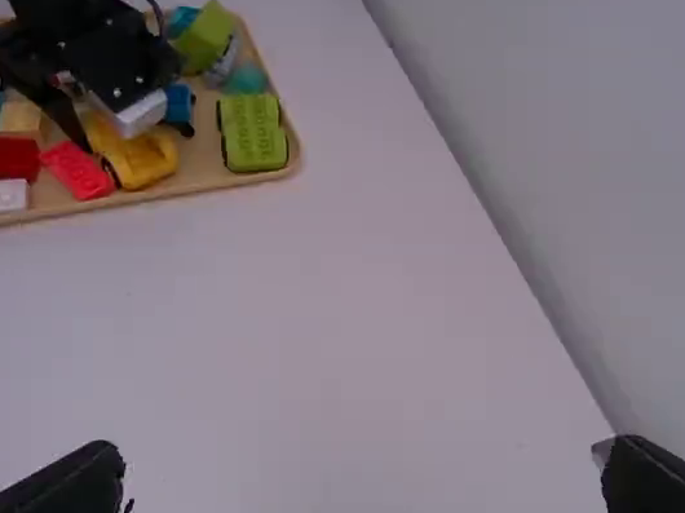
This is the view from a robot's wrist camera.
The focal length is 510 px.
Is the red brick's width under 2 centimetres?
No.
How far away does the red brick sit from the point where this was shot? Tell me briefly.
In this image, the depth of the red brick is roughly 43.5 centimetres.
